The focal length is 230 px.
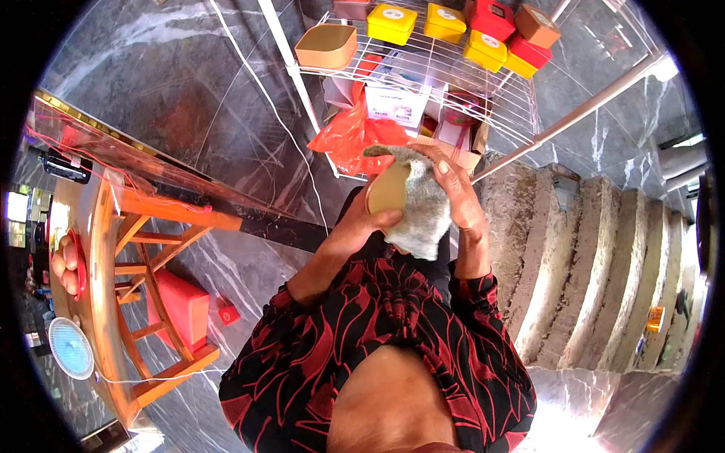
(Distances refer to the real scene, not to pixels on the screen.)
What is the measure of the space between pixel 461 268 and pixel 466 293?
0.161 ft

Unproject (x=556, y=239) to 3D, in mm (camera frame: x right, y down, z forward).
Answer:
(1025, 67, 908)

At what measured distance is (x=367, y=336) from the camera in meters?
0.246

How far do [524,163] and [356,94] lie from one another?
1.217 meters

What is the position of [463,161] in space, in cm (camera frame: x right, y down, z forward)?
(25.0, -16.2, 51.9)

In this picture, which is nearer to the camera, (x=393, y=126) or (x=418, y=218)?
(x=418, y=218)

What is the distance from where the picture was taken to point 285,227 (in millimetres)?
1533

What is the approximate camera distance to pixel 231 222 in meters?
1.064

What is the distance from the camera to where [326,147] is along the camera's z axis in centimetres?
51.0

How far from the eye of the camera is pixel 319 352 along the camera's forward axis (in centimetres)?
22.0

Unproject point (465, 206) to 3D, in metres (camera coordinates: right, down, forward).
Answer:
(0.122, -0.024, 0.256)

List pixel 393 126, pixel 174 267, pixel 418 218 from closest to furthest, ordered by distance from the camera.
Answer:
pixel 418 218 < pixel 393 126 < pixel 174 267

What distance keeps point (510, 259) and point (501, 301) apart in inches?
9.38

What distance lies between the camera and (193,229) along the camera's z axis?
3.195 feet

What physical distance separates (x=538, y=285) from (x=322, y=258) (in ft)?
3.820

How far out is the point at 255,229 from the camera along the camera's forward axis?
1185mm

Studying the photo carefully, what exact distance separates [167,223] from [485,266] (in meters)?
1.706

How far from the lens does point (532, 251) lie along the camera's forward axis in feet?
3.321

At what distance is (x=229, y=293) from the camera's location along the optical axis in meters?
1.167

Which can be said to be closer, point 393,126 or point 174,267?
point 393,126

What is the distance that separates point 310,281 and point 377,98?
1.390 feet

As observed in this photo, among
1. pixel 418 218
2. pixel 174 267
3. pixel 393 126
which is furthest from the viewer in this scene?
pixel 174 267
